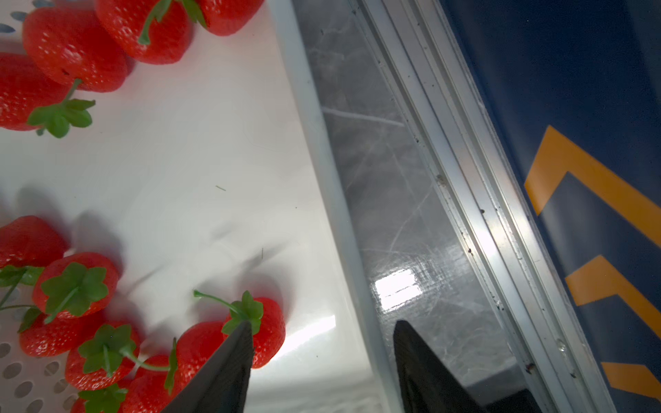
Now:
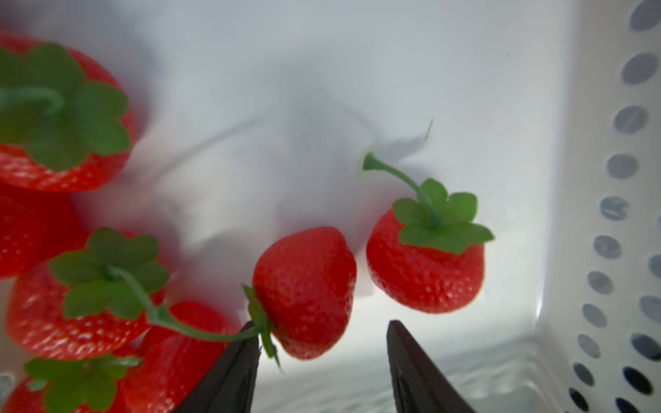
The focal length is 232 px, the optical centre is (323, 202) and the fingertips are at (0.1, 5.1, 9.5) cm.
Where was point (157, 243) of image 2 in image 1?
[131, 329]
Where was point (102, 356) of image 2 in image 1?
[108, 388]
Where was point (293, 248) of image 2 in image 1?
[186, 334]
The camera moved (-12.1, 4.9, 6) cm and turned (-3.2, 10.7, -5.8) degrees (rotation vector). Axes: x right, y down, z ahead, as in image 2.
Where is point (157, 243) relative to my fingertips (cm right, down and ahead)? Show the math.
Match in image 1: (131, 329)
Lens distortion: small
Corrected for the turn = (131, 329) rotated by (3.2, -10.7, 5.8) degrees = (37, 311)
Parallax in x = 37 − 157 = -120 px
Pixels from centre = 37 − 323 = -286 px
Depth = (focal length × move right − pixels from centre × move ahead) / parallax = (232 × (-12.1) − (-286) × 6) / (-120) = (-2807.2 − (-1716)) / (-120) = -1091.2 / (-120) = 9.1 cm
Right of the camera = (x − centre x) × depth / focal length = (157 − 323) × 9.1 / 232 = -6.5 cm
Down from the camera = (y − centre y) × depth / focal length = (243 − 202) × 9.1 / 232 = 1.6 cm
Offset = (right, down, depth) − fingertips = (-6.5, 1.6, 9.1) − (0.1, 5.1, 9.5) = (-6.6, -3.5, -0.4) cm
Between the fingers? no
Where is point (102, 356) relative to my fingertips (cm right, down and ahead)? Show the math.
Match in image 1: (108, 388)
Lens distortion: small
Corrected for the turn = (108, 388) rotated by (3.2, -10.7, 5.8) degrees = (0, 379)
Parallax in x = 0 − 102 = -102 px
Pixels from centre = 0 − 323 = -323 px
Depth = (focal length × move right − pixels from centre × move ahead) / parallax = (232 × (-12.1) − (-323) × 6) / (-102) = (-2807.2 − (-1938)) / (-102) = -869.2 / (-102) = 8.5 cm
Right of the camera ≈ -8.2 cm
Down from the camera ≈ 5.3 cm
Offset = (right, down, depth) − fingertips = (-8.2, 5.3, 8.5) − (0.1, 5.1, 9.5) = (-8.3, 0.2, -1.0) cm
Between the fingers? no
